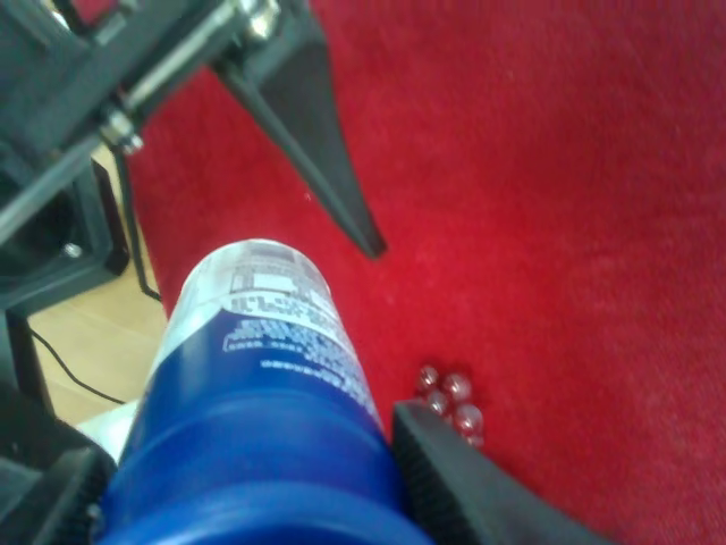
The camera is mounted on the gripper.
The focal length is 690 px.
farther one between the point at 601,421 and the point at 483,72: point at 483,72
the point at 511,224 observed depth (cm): 46
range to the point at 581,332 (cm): 43
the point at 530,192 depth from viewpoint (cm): 47
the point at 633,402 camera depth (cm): 41
